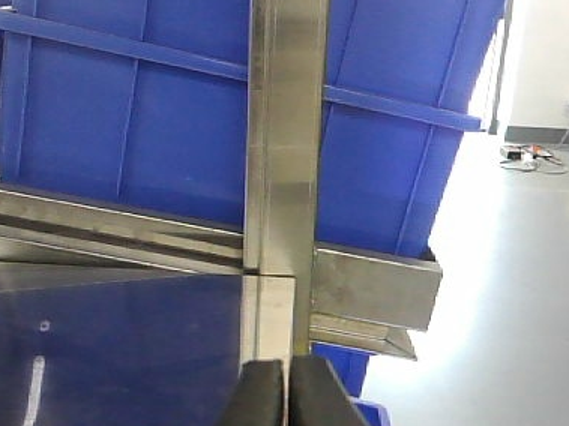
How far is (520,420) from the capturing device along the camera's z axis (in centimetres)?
220.8

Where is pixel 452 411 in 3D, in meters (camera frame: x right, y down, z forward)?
(0.510, 0.603, 2.236)

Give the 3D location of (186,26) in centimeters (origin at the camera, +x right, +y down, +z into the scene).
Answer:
(-9.2, -17.8, 71.1)

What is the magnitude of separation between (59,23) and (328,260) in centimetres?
34.2

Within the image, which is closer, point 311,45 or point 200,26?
point 311,45

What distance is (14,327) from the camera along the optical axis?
1.813ft

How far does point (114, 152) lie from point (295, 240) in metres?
0.213

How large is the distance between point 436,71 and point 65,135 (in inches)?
14.65

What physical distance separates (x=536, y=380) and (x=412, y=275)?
188.9 cm

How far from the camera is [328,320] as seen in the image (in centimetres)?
77.9

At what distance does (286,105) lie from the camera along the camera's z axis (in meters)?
0.639

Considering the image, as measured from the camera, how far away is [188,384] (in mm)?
491

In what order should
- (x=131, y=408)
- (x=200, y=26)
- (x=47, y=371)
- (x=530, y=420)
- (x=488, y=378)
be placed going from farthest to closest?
1. (x=488, y=378)
2. (x=530, y=420)
3. (x=200, y=26)
4. (x=47, y=371)
5. (x=131, y=408)

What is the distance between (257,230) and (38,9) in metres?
0.296

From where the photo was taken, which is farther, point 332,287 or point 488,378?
point 488,378

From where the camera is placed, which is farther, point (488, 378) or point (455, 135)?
point (488, 378)

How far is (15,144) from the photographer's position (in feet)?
2.460

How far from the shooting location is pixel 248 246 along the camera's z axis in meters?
0.682

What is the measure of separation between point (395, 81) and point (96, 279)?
34.1 cm

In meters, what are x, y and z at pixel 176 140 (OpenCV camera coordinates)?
(-0.107, -0.073, 0.743)

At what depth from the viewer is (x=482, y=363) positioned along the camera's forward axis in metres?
2.518

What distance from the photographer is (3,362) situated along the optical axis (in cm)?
50.5

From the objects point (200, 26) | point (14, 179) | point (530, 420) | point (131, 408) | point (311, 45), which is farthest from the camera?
point (530, 420)
